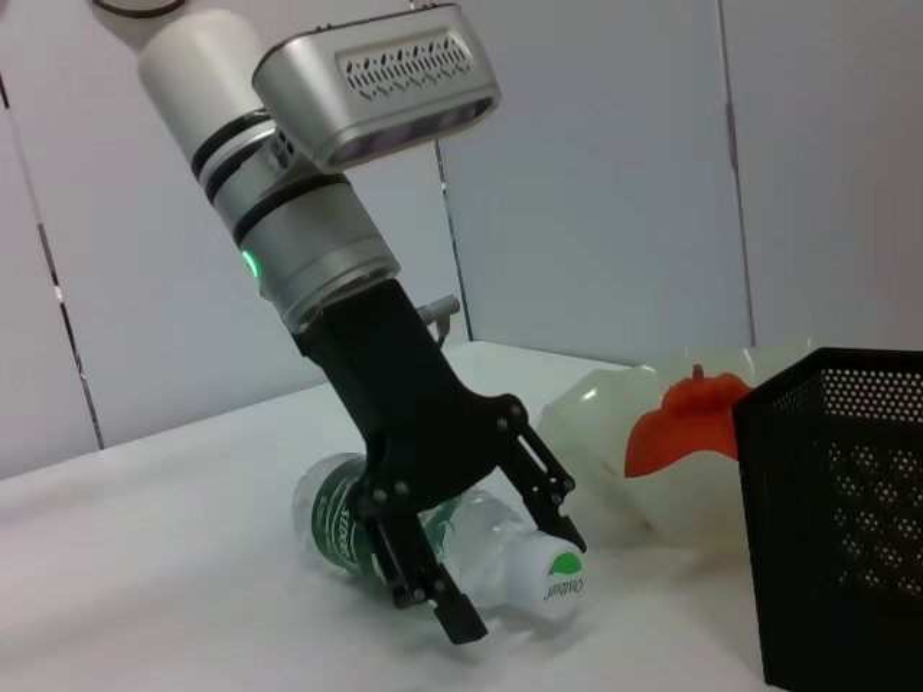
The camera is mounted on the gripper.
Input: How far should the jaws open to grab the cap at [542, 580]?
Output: 3.4 centimetres
